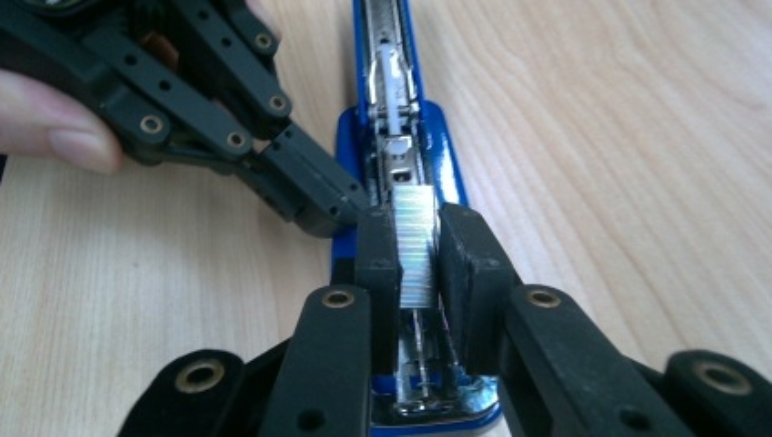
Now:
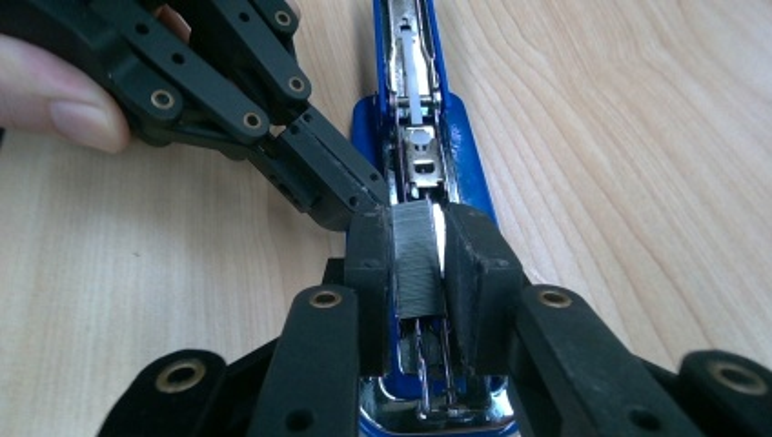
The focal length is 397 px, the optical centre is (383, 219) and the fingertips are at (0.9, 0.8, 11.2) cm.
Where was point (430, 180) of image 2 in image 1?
[407, 188]
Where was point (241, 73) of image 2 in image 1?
[226, 93]
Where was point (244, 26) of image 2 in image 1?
[227, 51]
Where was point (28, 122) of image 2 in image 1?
[29, 149]
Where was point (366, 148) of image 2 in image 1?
[350, 157]
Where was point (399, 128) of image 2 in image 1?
[378, 139]
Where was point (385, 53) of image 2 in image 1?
[365, 66]
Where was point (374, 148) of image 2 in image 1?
[357, 157]
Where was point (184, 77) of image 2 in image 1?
[171, 102]
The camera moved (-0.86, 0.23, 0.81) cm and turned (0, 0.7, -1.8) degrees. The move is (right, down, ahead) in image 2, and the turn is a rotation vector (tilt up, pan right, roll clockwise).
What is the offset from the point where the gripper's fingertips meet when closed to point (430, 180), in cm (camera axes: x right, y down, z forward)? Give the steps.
Match in image 1: (407, 188)
Lens distortion: small
With the camera's turn undone = (407, 188) rotated by (0, -0.7, 1.8) degrees = (403, 189)
Parallax in x = 403 - 430 = -27 px
Pixels from centre = 403 - 383 = 20 px
Depth = (focal length * move right - pixels from centre * move ahead) / parallax = (397 * (-0.86) - 20 * 0.81) / (-27) = (-341.42 - 16.2) / (-27) = -357.62 / (-27) = 13.2 cm
Right of the camera = (x - centre x) * depth / focal length = (430 - 383) * 13.2 / 397 = 1.6 cm
Down from the camera = (y - centre y) * depth / focal length = (180 - 219) * 13.2 / 397 = -1.3 cm
Offset = (right, down, depth) - fingertips = (1.6, -1.3, 13.2) - (0.9, 0.8, 11.2) = (0.7, -2.1, 2.0) cm
Is that point where the fingertips would close? no
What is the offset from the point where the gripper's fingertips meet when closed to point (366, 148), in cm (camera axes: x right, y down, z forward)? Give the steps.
Match in image 1: (350, 157)
Lens distortion: small
With the camera's turn undone = (350, 157) rotated by (0, -0.7, 1.8) degrees = (347, 156)
Parallax in x = 347 - 366 = -19 px
Pixels from centre = 347 - 383 = -36 px
Depth = (focal length * move right - pixels from centre * move ahead) / parallax = (397 * (-0.86) - (-36) * 0.81) / (-19) = (-341.42 - (-29.16)) / (-19) = -312.26 / (-19) = 16.4 cm
Right of the camera = (x - centre x) * depth / focal length = (366 - 383) * 16.4 / 397 = -0.7 cm
Down from the camera = (y - centre y) * depth / focal length = (148 - 219) * 16.4 / 397 = -2.9 cm
Offset = (right, down, depth) - fingertips = (-0.7, -2.9, 16.4) - (0.9, 0.8, 11.2) = (-1.6, -3.7, 5.2) cm
Is that point where the fingertips would close? no
